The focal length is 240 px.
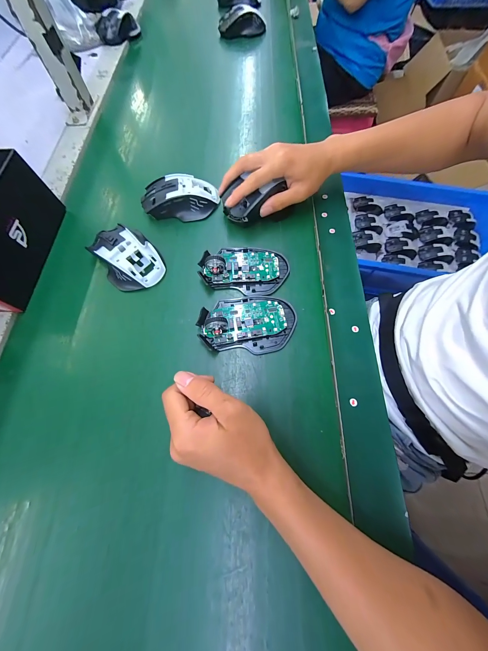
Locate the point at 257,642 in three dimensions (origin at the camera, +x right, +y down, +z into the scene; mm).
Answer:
(11, 261, 196)

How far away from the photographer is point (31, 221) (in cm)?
34.7

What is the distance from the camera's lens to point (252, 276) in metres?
0.309

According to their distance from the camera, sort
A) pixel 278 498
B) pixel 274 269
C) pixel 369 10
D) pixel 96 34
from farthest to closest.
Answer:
pixel 369 10, pixel 96 34, pixel 274 269, pixel 278 498

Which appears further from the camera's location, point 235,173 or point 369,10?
point 369,10

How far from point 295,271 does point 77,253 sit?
0.319m

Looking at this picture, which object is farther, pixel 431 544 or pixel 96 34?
pixel 431 544

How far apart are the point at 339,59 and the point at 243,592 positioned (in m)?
1.314

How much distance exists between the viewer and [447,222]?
2.708 ft

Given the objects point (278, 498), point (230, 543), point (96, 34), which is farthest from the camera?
point (96, 34)

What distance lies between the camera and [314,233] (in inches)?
14.05

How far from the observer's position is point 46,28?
373mm

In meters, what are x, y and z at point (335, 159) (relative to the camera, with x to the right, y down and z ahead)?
(0.120, -0.219, 0.316)

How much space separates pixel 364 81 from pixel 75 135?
970 millimetres

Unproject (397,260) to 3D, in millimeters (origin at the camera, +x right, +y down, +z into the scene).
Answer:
(491, -207, 763)

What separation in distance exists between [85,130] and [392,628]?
0.759 m

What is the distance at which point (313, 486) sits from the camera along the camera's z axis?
214 millimetres

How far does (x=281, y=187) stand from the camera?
0.334 meters

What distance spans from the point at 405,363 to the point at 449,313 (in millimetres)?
85

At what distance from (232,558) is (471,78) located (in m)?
2.108

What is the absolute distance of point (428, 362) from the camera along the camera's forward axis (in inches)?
12.22

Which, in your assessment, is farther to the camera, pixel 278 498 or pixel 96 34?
pixel 96 34

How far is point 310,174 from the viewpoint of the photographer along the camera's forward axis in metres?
0.314
